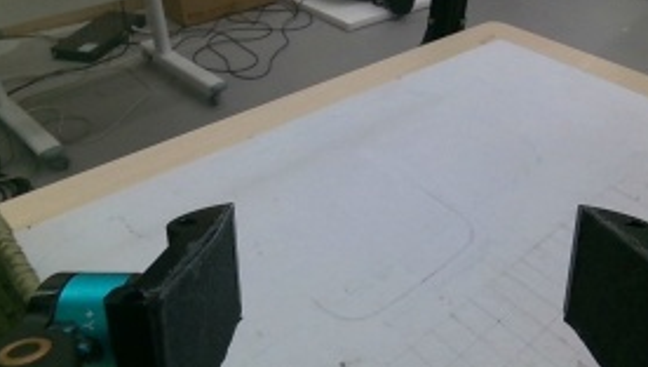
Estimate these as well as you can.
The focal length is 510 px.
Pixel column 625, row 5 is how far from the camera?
2.661 m
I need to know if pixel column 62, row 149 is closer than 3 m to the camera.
yes
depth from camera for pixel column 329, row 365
0.296 m
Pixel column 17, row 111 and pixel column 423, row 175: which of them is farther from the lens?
pixel column 17, row 111
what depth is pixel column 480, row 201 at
0.419 m
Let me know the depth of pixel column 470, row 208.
0.411 m
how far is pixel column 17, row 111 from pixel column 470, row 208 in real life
1.622 m
